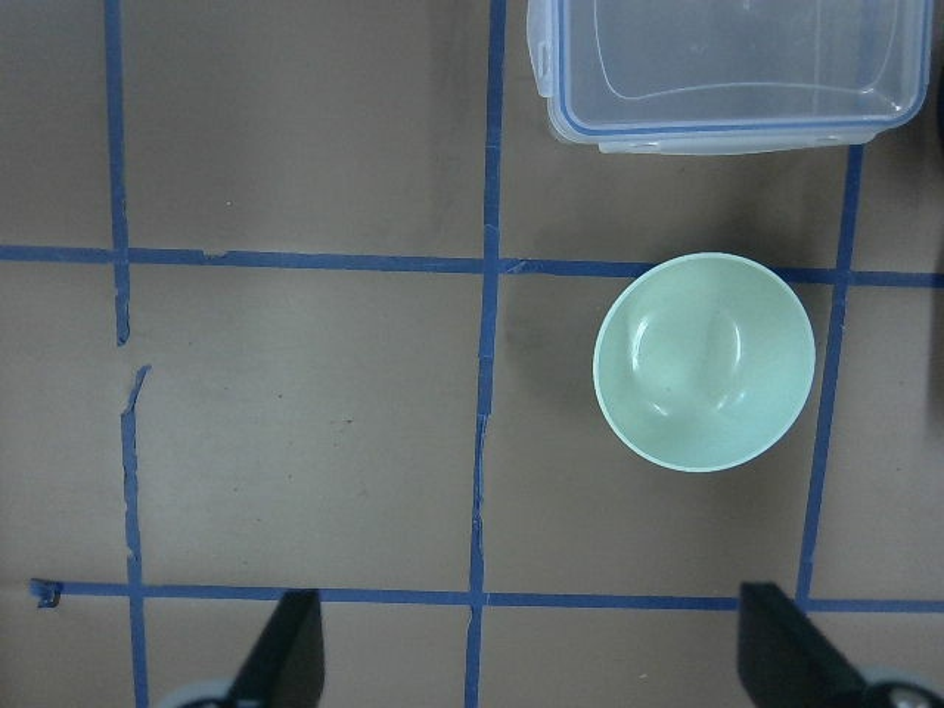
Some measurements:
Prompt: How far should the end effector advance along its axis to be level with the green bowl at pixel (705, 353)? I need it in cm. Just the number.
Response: 31.2

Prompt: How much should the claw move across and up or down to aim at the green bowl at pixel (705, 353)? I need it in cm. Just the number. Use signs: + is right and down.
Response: 14.4, -2.4

